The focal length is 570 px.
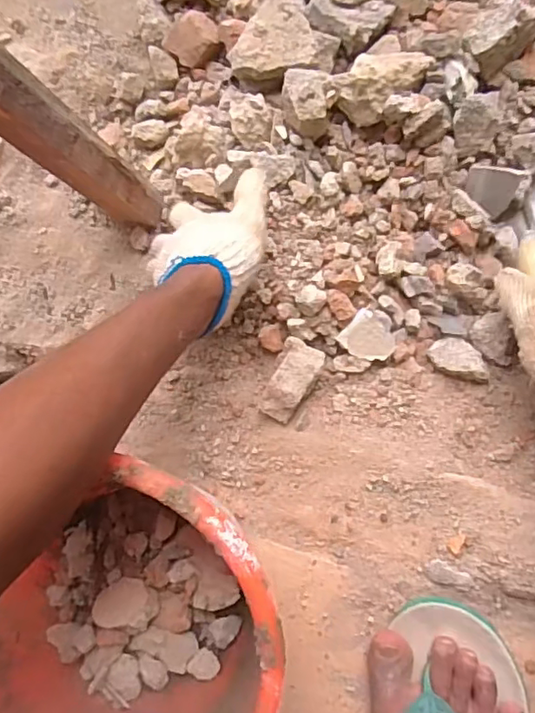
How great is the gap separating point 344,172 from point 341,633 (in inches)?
15.54

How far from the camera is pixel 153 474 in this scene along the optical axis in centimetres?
34.5

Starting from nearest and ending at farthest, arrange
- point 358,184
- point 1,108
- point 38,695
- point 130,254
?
point 1,108 < point 38,695 < point 358,184 < point 130,254

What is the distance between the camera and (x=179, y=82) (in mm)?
577

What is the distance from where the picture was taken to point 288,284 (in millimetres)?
498

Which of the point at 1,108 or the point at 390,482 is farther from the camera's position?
the point at 390,482

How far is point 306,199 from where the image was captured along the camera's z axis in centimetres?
51.1

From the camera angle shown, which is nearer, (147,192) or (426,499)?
(426,499)

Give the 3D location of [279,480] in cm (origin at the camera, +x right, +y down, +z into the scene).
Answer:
(1.0, 10.5, 48.9)

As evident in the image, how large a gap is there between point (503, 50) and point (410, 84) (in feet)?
0.263

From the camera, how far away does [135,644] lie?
0.460 m

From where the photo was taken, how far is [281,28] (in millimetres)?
517

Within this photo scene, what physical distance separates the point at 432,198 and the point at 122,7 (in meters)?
0.403

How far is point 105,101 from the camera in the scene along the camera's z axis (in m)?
0.597

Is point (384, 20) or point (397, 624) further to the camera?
point (384, 20)

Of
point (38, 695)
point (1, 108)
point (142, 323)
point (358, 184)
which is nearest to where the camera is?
point (142, 323)

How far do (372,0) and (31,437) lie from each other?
1.669 ft

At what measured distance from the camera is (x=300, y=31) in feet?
1.702

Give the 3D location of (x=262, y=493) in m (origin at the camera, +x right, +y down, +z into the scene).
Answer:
(-0.004, 0.118, 0.493)

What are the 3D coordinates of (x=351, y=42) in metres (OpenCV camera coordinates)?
(0.080, -0.299, 0.534)

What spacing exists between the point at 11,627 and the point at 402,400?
35.8 cm

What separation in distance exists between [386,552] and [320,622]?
0.083m

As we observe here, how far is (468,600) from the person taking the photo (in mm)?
450
